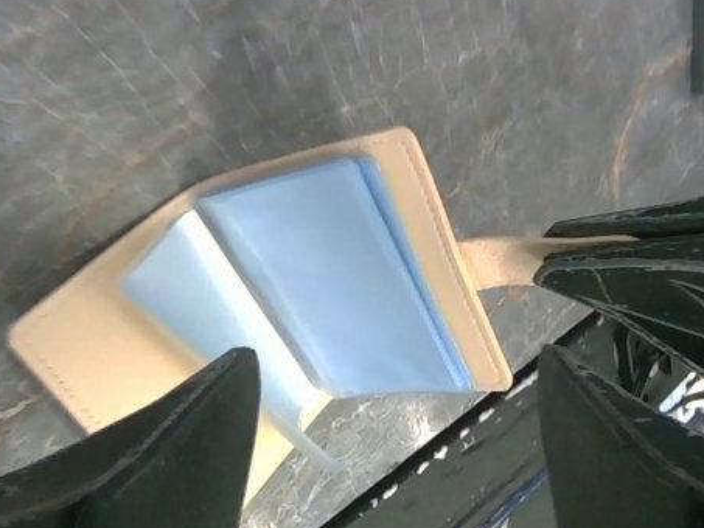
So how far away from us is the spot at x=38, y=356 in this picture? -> 213 mm
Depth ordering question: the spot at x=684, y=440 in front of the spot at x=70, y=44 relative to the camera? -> Yes
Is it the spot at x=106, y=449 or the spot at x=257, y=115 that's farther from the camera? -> The spot at x=257, y=115
